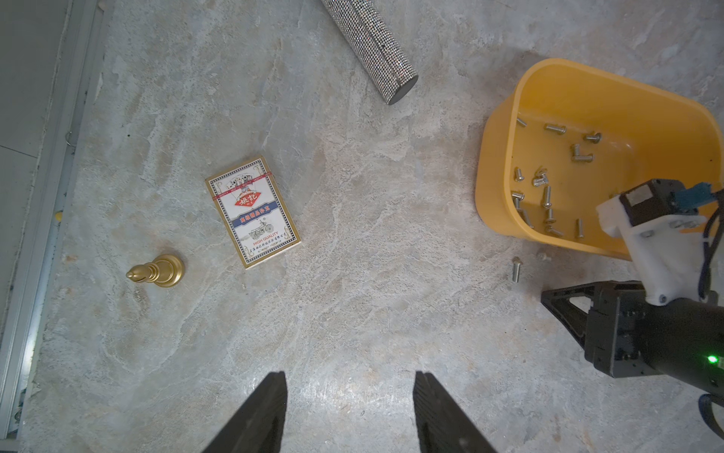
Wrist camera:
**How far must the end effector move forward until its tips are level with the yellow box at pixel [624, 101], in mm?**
Roughly 224 millimetres

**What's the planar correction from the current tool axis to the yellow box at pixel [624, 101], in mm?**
Right by 274 millimetres, then up by 85 millimetres

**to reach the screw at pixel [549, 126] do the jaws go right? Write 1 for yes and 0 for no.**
1

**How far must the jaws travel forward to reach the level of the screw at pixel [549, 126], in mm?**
Roughly 252 millimetres

